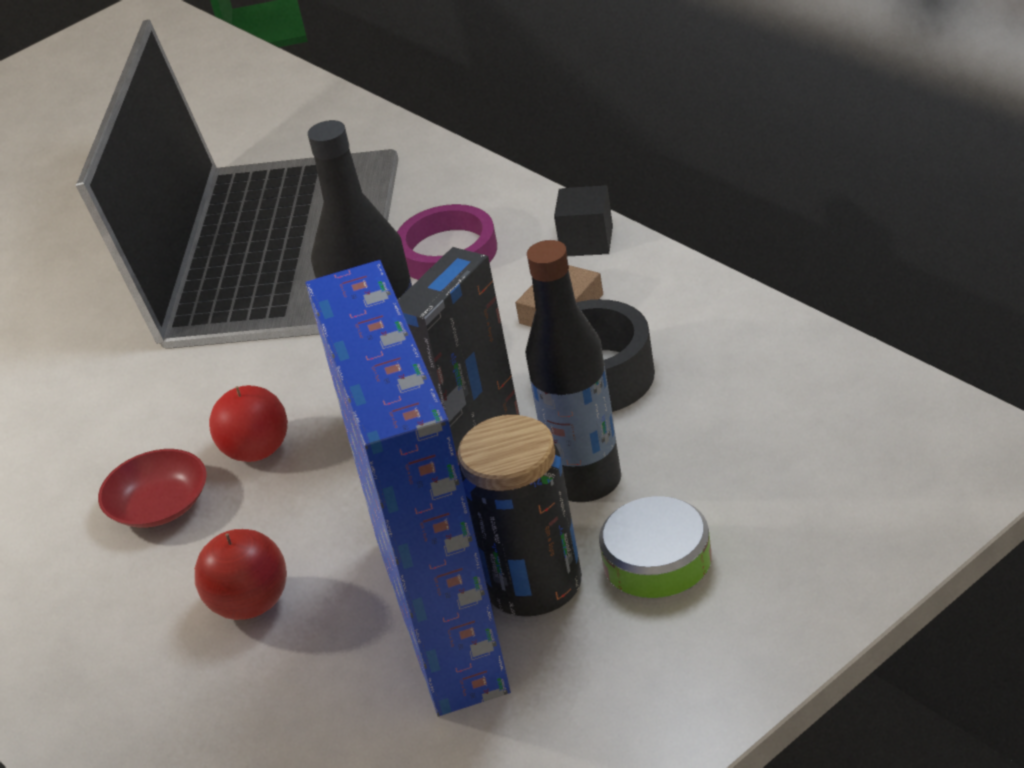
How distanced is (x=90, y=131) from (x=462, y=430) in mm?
806

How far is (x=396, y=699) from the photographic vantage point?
1.40 m

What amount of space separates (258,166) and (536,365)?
0.65 meters

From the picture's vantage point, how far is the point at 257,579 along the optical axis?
1448 millimetres

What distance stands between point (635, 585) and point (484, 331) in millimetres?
252

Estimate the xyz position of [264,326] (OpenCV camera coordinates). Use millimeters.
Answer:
(-233, -54, 1770)

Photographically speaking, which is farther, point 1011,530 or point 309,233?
point 309,233

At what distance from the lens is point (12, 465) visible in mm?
1685

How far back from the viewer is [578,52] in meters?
2.13

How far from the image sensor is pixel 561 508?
139.1 cm

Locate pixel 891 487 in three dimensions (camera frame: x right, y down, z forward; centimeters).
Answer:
(30.1, 8.2, 149.1)

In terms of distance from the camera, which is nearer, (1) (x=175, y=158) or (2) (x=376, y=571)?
(2) (x=376, y=571)

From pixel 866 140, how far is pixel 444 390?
0.57m

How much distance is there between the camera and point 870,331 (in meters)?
1.99

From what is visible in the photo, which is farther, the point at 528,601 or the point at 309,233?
the point at 309,233

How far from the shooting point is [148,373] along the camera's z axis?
1761mm

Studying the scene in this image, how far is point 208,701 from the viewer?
1425mm
